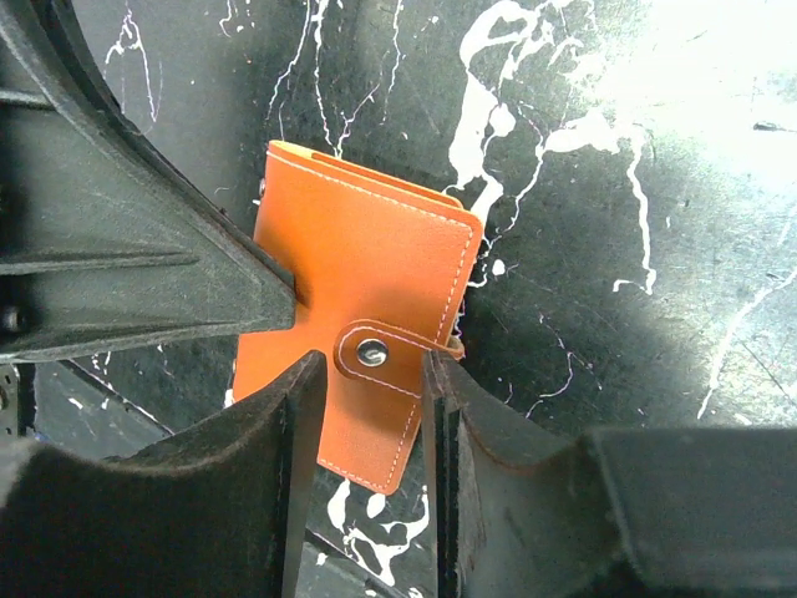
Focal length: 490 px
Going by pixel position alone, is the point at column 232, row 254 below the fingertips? No.
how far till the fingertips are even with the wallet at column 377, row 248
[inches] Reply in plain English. Roughly 1.0 inches.
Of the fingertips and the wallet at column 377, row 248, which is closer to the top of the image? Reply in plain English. The wallet at column 377, row 248 is closer to the top edge than the fingertips.
